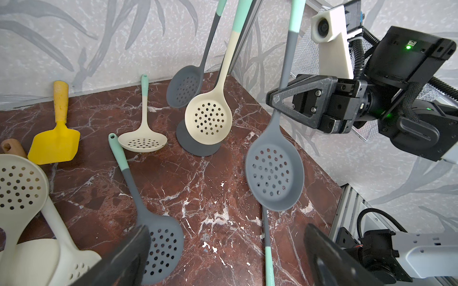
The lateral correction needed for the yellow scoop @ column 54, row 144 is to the left.
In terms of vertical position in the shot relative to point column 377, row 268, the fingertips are further up.
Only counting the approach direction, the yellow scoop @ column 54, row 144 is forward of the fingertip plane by 22 cm.
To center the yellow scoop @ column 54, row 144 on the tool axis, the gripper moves 34 cm to the left and 6 cm down.
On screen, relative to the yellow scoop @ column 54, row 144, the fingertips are lower.
